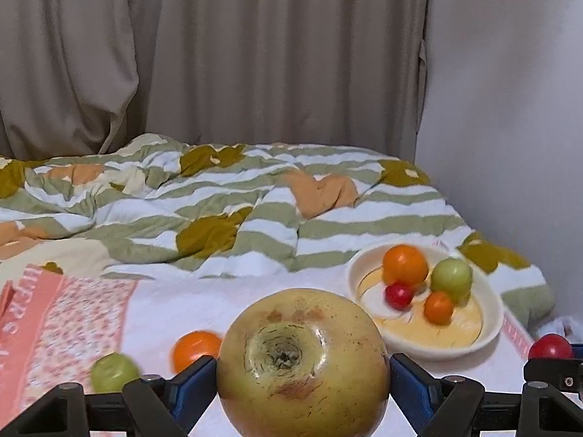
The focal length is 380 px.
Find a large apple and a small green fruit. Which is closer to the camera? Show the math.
Large apple: pixel (303, 376), depth ≈ 12.0 cm
Small green fruit: pixel (114, 371), depth ≈ 29.3 cm
Depths: 12.0 < 29.3
Answer: large apple
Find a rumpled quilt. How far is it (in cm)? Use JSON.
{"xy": [212, 206], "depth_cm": 95.3}
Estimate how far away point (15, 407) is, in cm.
28.7
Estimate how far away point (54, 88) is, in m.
1.012
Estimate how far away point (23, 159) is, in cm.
111.6
